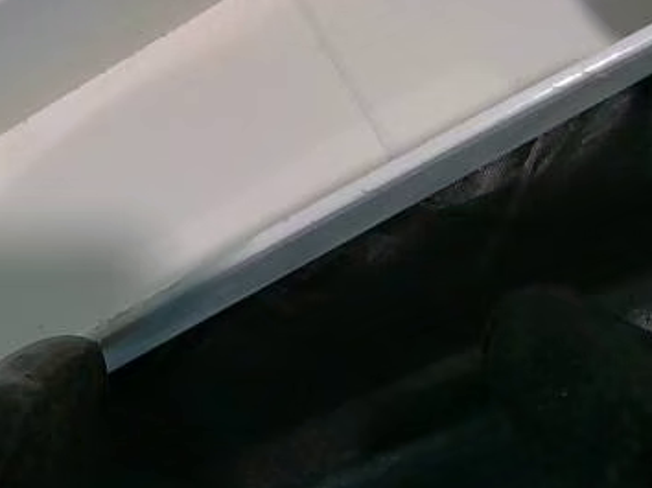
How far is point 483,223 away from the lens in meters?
0.137

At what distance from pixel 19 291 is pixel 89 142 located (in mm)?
37

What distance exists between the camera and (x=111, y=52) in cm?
16.1

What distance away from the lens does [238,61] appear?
161 millimetres

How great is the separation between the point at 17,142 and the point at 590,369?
0.443 feet

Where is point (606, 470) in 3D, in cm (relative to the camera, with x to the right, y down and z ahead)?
(2.7, 2.2, 7.6)

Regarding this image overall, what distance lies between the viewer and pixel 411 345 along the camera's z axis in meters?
0.135

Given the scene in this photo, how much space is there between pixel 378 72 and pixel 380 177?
0.049 m

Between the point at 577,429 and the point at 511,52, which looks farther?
the point at 511,52

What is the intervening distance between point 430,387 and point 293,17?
3.28 inches

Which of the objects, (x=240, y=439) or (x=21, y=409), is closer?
(x=21, y=409)

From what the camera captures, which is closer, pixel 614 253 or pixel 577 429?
pixel 577 429

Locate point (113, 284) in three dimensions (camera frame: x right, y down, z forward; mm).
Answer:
(-45, 8, 152)

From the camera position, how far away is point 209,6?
0.541 feet

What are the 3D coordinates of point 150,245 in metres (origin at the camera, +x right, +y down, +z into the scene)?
(-0.037, 0.000, 0.154)

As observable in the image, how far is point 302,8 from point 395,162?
63mm

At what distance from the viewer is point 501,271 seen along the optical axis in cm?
13.5

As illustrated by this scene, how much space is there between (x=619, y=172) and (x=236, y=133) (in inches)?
2.89

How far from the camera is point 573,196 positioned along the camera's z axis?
0.136 meters

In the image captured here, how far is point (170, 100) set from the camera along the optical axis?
6.36 inches

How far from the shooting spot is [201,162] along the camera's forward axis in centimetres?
15.7
